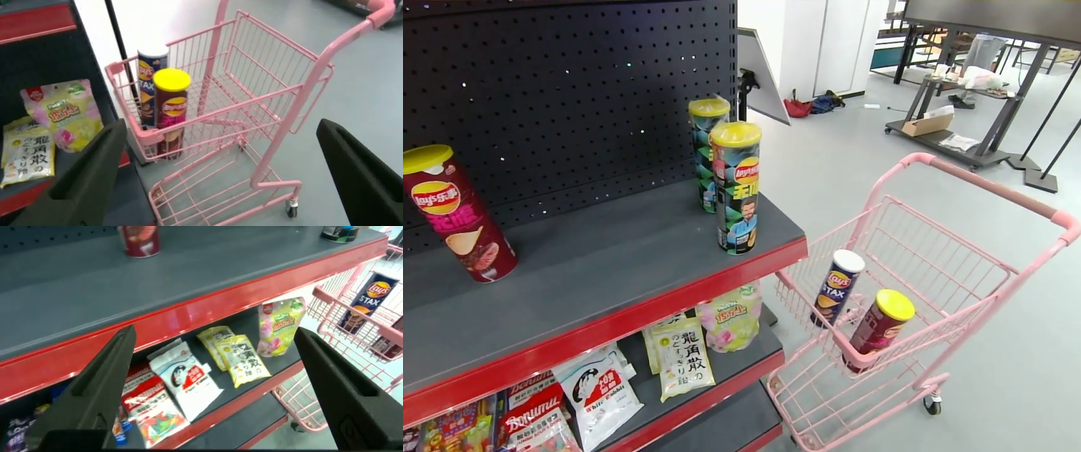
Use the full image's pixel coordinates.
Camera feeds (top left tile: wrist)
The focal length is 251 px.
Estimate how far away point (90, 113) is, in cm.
69.6
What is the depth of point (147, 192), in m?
1.21
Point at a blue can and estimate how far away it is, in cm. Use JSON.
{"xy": [149, 68], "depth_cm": 55.6}
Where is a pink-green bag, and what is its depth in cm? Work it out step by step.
Position in the image: (66, 113)
Edge pixels: (53, 84), (75, 151)
Size in pixels = sqrt((75 - 53)**2 + (151 - 84)**2) = 71 px
Physical size ~ 19.9 cm
Distance = focal length * physical size / size in pixels = 251 * 19.9 / 71 = 70.4 cm
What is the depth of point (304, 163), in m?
1.35
